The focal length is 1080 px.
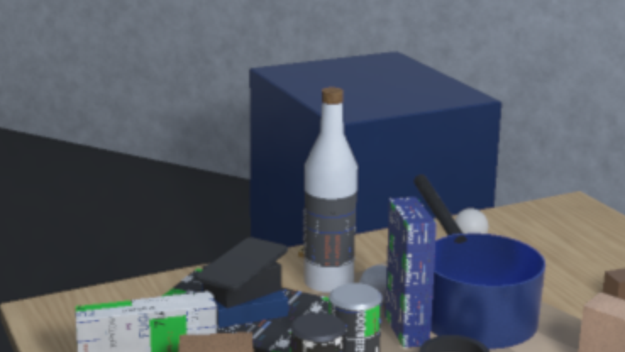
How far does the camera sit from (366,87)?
273.1 cm

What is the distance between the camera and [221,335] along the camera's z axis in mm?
1329

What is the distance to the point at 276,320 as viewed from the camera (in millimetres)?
1499

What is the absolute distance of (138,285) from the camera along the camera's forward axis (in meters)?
1.635

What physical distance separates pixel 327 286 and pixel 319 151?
208mm

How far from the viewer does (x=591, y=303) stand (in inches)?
54.57

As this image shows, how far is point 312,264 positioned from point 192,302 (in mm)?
273

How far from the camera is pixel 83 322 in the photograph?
4.401 feet

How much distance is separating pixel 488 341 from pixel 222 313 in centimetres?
35.9

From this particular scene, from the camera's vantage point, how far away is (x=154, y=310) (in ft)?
4.470

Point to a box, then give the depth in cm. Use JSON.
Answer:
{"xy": [612, 339], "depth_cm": 136.9}

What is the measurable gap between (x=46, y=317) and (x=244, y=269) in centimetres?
30.1

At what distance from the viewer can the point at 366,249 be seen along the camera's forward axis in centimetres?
175.8

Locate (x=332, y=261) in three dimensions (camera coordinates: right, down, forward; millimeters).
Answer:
(30, 125, 1596)

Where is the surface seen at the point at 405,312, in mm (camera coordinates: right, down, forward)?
(124, 181, 1446)
